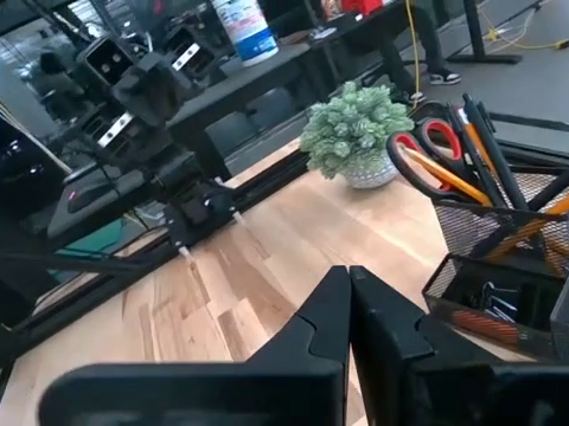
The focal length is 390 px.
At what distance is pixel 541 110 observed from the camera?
2.074m

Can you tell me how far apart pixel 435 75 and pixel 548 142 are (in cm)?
145.8

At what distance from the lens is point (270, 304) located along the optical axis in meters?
0.454

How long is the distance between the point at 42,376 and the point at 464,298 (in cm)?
56.1

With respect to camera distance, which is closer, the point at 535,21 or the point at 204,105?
the point at 204,105

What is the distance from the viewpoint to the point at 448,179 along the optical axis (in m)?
0.306

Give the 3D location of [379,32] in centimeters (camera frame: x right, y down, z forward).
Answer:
(62.5, -118.1, 246.8)

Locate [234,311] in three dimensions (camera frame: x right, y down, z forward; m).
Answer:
(-0.060, 0.120, 0.475)

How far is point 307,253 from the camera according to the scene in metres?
0.502

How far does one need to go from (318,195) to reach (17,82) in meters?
3.007

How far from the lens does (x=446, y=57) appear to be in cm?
339.8

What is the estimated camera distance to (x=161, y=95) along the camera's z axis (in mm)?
460

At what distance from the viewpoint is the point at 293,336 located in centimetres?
6.6

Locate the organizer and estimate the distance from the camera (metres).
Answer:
[512,256], 0.288 metres

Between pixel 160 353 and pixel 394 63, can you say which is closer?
pixel 160 353

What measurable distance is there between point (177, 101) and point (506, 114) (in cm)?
232.7

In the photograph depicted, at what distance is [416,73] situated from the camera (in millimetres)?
3068

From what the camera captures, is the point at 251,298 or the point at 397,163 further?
the point at 251,298
